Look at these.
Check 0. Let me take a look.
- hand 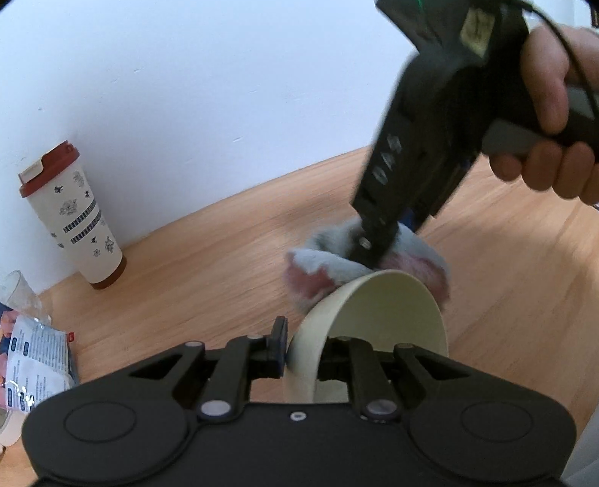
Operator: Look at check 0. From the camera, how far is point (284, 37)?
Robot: ~11.9 in.
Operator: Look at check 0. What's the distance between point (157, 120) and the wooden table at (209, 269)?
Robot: ~7.7 in.
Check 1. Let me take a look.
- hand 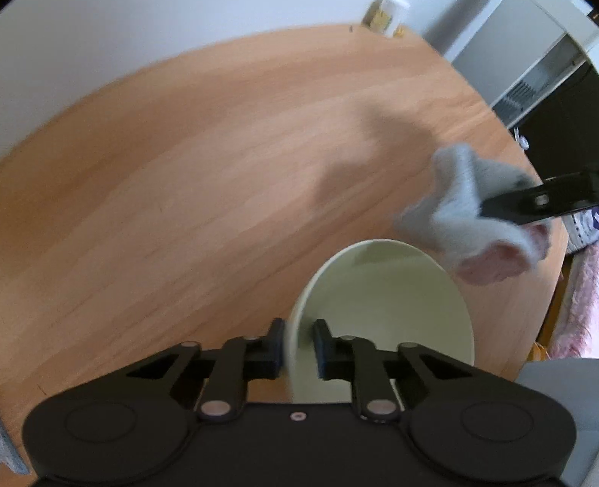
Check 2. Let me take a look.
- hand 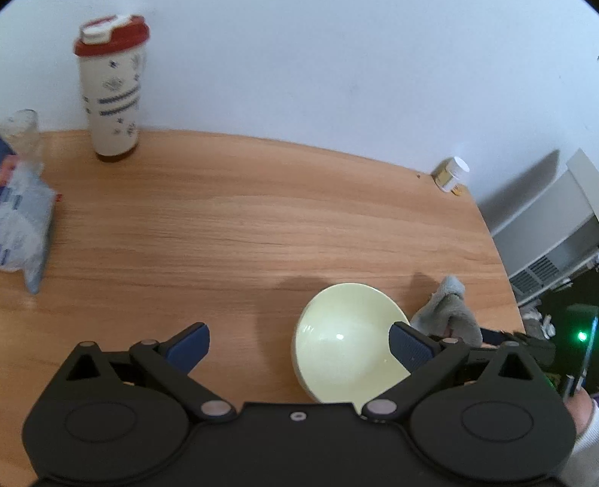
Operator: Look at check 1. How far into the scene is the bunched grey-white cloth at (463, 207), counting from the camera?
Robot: ~5.4 in.
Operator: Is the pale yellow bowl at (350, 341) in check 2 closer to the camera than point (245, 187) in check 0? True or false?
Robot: True.
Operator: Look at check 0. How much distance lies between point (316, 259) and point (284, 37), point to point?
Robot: ~12.4 in.
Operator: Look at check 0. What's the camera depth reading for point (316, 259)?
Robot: ~6.4 in.
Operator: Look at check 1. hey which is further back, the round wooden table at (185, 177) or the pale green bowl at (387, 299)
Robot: The round wooden table.
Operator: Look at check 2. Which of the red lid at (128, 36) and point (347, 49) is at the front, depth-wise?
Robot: The red lid at (128, 36).
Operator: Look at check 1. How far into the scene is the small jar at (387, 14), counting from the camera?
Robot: ~11.8 in.
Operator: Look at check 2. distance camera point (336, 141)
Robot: ~16.6 in.
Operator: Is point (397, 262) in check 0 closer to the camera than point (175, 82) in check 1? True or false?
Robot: True.
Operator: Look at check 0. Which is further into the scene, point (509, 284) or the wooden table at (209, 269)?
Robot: The wooden table at (209, 269).
